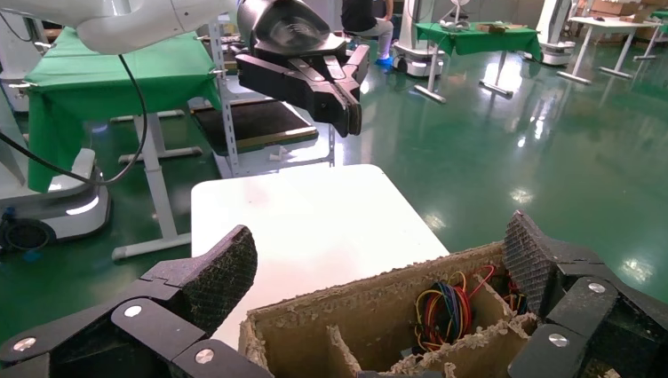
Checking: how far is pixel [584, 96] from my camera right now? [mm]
Approximately 4013 mm
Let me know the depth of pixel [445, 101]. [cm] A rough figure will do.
Approximately 376 cm
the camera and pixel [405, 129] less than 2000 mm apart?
Nope
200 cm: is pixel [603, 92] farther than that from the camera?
Yep
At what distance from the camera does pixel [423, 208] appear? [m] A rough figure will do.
Approximately 2.25 m
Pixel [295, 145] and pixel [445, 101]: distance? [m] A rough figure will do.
Approximately 2.30 m
